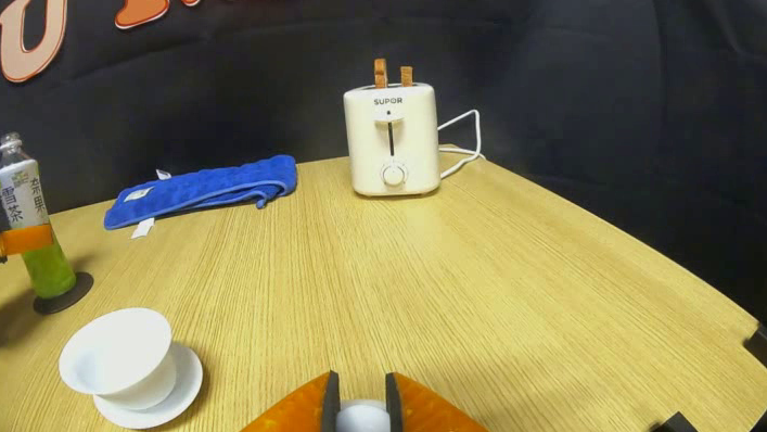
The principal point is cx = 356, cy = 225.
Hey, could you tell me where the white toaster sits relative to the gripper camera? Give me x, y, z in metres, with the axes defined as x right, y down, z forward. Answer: (0.050, -0.172, 0.443)
